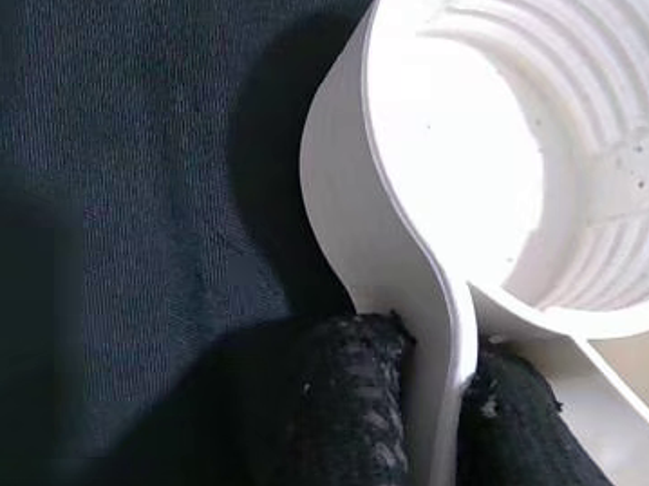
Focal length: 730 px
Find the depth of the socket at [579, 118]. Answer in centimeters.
approximately 13.5 cm
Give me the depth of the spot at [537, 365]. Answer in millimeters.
approximately 96 mm
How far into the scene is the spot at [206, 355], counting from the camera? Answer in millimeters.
approximately 111 mm
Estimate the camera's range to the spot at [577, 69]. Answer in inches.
approximately 5.1 in
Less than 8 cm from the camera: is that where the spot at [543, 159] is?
no
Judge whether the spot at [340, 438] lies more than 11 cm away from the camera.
no
